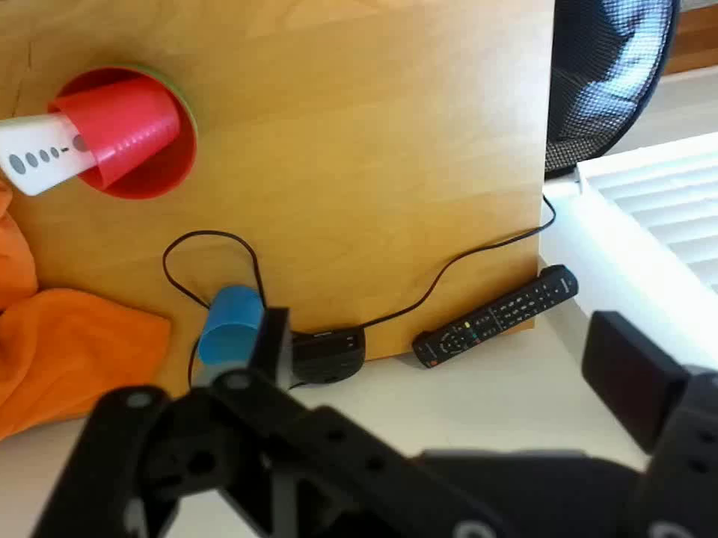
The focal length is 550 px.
> Compute the norm of the vector from the surface at (623, 291) to the surface at (357, 512). Use cm.
69.2 centimeters
> What is the Euclidean distance between the surface at (696, 154) and the surface at (157, 485) (cm)?
106.2 centimeters
> How far off is the surface at (696, 154) from whoever took this picture (cm)?
94.8 centimeters
> Estimate how far from the lens the surface at (123, 37) is. Use cm.
46.5 centimeters
